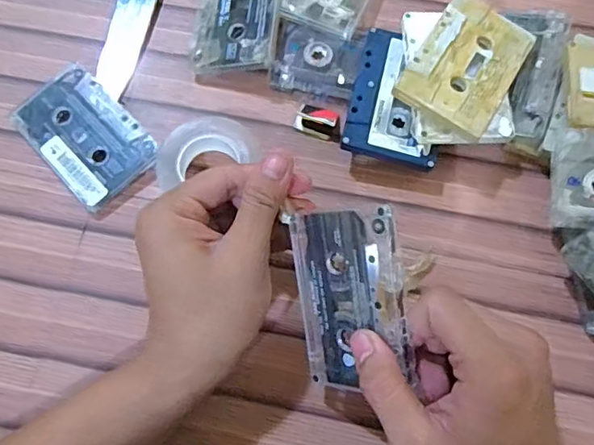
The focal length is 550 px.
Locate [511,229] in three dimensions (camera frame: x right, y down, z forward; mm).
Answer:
(143, 5, 364)

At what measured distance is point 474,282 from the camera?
0.352 meters

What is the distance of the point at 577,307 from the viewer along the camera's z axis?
345 mm

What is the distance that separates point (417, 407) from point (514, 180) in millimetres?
191

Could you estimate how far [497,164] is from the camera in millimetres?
377

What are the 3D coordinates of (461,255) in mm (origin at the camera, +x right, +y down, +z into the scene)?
(107, 22, 357)

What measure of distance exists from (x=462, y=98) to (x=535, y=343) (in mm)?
162

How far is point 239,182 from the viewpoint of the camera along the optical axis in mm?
300

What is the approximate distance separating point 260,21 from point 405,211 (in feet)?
0.560

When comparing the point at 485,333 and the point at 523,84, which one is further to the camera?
the point at 523,84

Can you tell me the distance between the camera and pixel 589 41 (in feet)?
1.243

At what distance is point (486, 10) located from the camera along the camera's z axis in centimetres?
37.6

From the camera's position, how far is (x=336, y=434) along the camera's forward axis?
0.324m

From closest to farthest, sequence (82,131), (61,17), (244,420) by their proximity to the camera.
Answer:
1. (244,420)
2. (82,131)
3. (61,17)

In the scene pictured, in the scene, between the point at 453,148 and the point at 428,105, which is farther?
the point at 453,148

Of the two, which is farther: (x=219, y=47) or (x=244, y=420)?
(x=219, y=47)

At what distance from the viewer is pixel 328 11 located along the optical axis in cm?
39.6

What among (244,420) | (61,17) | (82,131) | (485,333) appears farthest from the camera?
(61,17)

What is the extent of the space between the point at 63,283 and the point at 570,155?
335 mm

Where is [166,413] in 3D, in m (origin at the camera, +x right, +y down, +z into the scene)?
(-0.067, 0.098, 0.280)

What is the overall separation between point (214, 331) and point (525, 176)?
23.7 cm

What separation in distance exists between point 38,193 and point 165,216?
142 millimetres

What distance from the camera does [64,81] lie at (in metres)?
0.389
